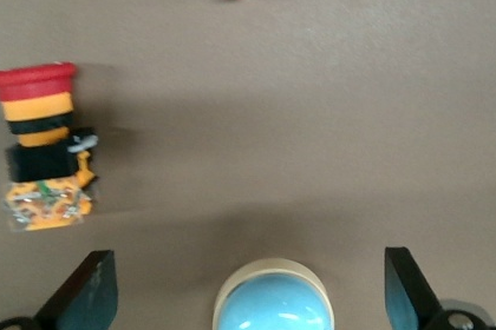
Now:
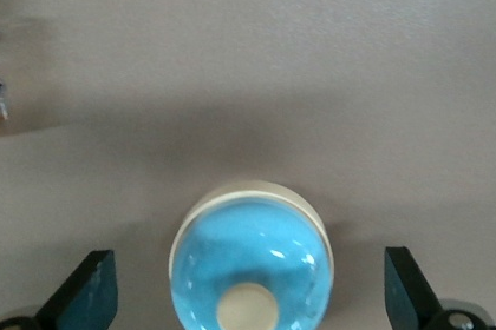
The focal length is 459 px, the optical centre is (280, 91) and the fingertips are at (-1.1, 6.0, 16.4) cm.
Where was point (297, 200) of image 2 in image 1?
[309, 276]
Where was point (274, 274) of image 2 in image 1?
out of view
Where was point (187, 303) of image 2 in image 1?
out of view
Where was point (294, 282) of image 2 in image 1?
out of view
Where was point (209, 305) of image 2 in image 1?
out of view
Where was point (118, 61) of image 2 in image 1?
[184, 165]
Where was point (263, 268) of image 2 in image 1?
[285, 327]
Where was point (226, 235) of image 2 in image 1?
[257, 301]
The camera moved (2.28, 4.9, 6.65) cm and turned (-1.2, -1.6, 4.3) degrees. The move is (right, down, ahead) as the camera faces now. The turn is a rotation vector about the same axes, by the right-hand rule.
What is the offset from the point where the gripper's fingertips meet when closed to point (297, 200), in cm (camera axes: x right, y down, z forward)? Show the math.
In image 1: (309, 276)
Lens distortion: small
Without the rotation = (309, 276) rotated by (1.2, 1.6, -4.3) degrees = (335, 262)
Shift in y = 262 − 200 = 62 px
Pixels from centre = 262 − 91 = 171 px
Depth = (focal length × move down − pixels from centre × move ahead) ÷ shift = (459 × 4.9 − 171 × 6.65) ÷ 62 = (2249.1 − 1137.15) ÷ 62 = 1111.95 ÷ 62 = 17.9 cm
Right of the camera = (x − centre x) × depth ÷ focal length = (297 − 280) × 17.9 ÷ 459 = 0.7 cm
Down from the camera = (y − centre y) × depth ÷ focal length = (200 − 91) × 17.9 ÷ 459 = 4.3 cm
From the fingertips = (right, down, depth) − fingertips = (0.7, 4.3, 17.9) − (-1.1, 6.0, 16.4) = (1.8, -1.7, 1.5) cm
If I closed now, would that point be between the fingertips? no
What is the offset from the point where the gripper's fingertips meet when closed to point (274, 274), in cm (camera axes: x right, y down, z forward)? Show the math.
In image 1: out of view, so can't triangulate
Depth ≈ 15.1 cm
Right of the camera = (x − centre x) × depth ÷ focal length = (274 − 280) × 15.1 ÷ 459 = -0.2 cm
Down from the camera = (y − centre y) × depth ÷ focal length = (274 − 91) × 15.1 ÷ 459 = 6.0 cm
From the fingertips = (right, down, depth) − fingertips = (-0.2, 6.0, 15.1) − (-1.1, 6.0, 16.4) = (0.9, 0.0, -1.3) cm
If I closed now, would that point be between the fingertips? yes
